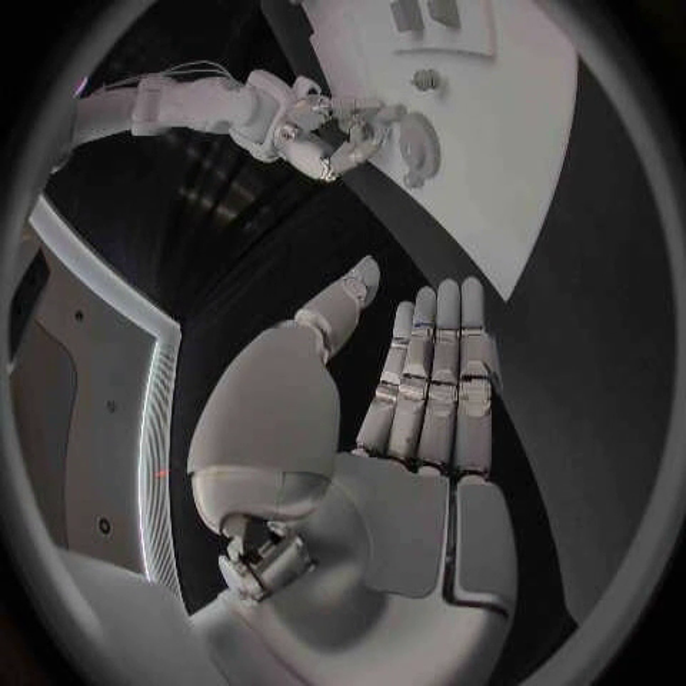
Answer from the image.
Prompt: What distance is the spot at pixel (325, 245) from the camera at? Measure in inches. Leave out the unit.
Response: 43.4

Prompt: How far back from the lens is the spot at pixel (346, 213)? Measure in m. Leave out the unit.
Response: 1.143

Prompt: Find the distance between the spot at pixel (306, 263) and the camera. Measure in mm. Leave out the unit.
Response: 1103

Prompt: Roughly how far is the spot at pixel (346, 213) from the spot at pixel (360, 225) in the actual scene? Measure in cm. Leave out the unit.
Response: 16.2

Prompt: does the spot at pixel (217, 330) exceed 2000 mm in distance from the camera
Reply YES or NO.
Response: NO

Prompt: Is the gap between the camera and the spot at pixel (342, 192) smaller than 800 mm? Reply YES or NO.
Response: NO

